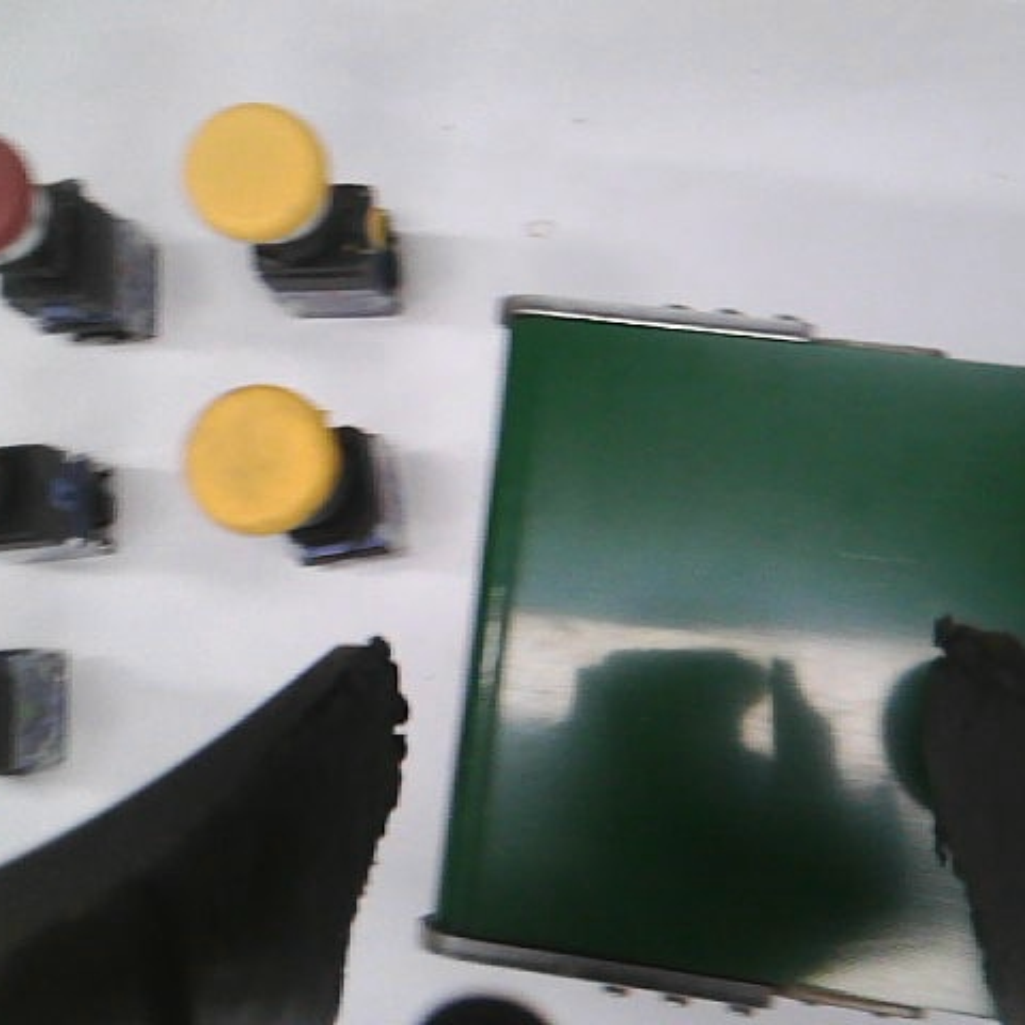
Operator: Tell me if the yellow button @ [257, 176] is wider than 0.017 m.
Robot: Yes
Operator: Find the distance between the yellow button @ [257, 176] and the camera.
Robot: About 0.269 m
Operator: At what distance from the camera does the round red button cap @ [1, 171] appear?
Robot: About 0.272 m
